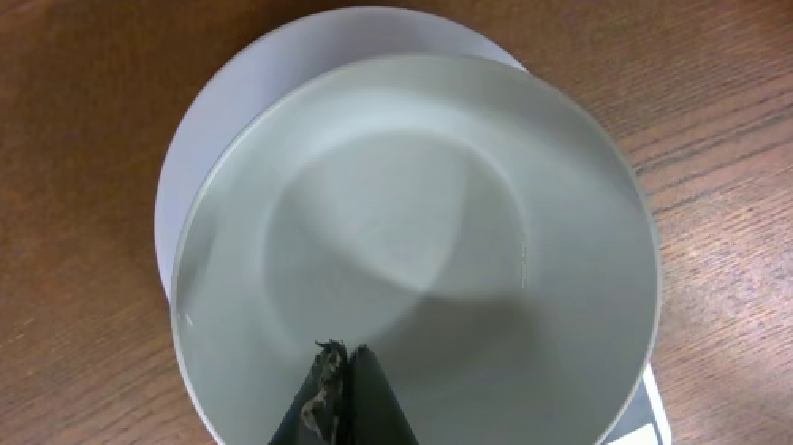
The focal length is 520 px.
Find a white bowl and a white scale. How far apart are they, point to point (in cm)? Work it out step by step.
White bowl: at (421, 225), depth ~ 16.9 cm
White scale: at (336, 37), depth ~ 16.1 cm
Offset in the image plane ~ 6.6 cm
Depth offset = 16.9 - 16.1 = 0.8 cm
Total distance = sqrt(offset in the image plane**2 + depth offset**2) = sqrt(6.6**2 + 0.8**2) = 6.6 cm
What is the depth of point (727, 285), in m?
0.224
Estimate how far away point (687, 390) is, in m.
0.228
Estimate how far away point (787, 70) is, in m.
0.215
